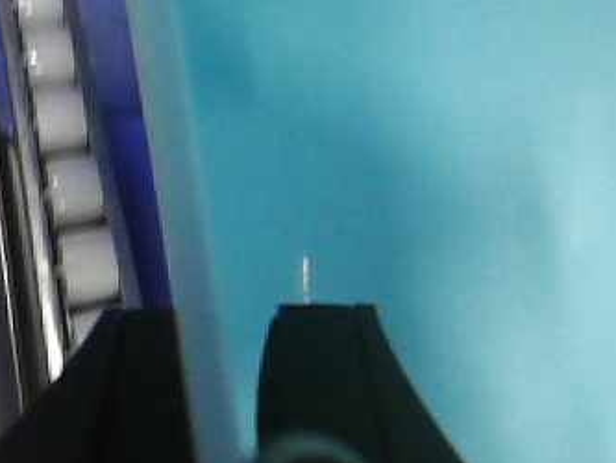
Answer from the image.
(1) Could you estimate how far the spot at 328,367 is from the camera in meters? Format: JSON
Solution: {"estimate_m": 0.098}
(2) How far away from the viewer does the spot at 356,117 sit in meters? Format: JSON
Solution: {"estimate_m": 0.211}
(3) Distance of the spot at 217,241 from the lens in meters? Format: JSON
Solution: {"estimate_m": 0.219}
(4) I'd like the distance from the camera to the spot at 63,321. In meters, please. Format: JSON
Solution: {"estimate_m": 0.366}
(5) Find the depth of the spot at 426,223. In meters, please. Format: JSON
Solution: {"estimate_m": 0.213}
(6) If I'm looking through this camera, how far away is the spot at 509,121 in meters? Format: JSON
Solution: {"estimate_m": 0.210}
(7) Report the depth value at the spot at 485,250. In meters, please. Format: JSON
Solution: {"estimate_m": 0.212}
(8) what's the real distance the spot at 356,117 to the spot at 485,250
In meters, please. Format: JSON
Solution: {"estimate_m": 0.041}
